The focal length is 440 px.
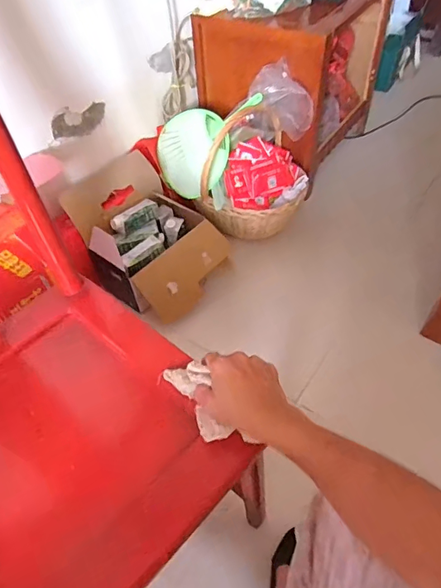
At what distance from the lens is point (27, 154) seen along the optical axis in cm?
100.5

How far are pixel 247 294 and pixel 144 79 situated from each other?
26.71 inches

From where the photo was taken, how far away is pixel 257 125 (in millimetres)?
1259

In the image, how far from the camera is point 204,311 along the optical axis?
1235 mm

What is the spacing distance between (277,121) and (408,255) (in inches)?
22.49

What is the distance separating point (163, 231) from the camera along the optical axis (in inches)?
48.26

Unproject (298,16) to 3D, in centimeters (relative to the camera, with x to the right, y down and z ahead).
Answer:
(22.8, -81.2, 128.3)

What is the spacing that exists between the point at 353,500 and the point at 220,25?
1.26 m

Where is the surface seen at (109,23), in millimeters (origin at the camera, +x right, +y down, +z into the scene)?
(-273, -668, 1081)

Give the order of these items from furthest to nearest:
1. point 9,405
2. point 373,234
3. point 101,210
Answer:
point 373,234 → point 101,210 → point 9,405

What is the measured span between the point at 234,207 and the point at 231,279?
0.674ft

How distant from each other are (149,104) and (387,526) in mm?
1253

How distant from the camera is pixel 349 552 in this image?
43.1cm

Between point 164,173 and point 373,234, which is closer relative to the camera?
point 164,173

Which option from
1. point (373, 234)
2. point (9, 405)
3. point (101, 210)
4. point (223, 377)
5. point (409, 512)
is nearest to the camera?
point (409, 512)

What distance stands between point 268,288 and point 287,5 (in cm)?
77.7

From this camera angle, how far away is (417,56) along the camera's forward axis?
2070mm

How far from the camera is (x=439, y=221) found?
1408 millimetres

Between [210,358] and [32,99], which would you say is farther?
[32,99]

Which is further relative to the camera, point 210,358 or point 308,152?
point 308,152

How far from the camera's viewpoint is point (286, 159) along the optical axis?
1312 mm

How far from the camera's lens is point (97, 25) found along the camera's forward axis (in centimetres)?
106.4

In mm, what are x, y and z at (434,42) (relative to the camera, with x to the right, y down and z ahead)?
(1010, -1190, 2071)
